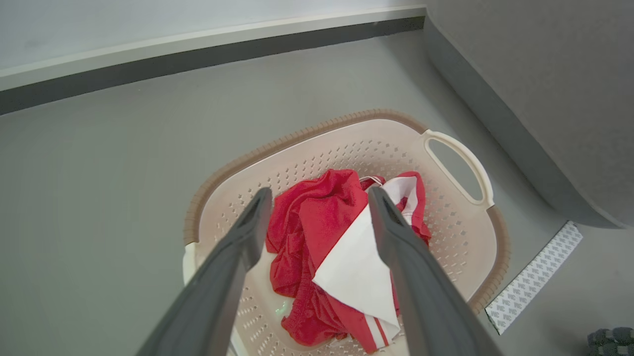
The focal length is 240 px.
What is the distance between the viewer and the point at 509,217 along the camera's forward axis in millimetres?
423

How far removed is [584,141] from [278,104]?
46.9 cm

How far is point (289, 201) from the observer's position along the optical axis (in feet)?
0.999

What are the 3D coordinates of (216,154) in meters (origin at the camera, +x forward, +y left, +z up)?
(0.359, 0.148, 0.027)

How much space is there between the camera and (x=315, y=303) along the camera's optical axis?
0.902 feet

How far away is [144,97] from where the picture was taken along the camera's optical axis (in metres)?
0.377

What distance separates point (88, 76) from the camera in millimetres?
341

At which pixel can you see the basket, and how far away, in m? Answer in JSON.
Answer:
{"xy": [460, 237], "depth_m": 0.276}

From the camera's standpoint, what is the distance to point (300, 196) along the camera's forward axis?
300 millimetres

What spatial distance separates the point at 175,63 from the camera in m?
0.399

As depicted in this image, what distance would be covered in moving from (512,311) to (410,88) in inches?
17.33

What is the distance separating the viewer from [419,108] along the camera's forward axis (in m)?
0.499

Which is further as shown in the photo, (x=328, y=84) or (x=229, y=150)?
(x=328, y=84)

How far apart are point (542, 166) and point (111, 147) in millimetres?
670

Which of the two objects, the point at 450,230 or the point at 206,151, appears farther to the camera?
the point at 206,151

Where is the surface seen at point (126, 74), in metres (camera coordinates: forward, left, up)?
(0.370, 0.299, 0.154)

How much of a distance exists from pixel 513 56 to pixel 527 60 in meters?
0.022
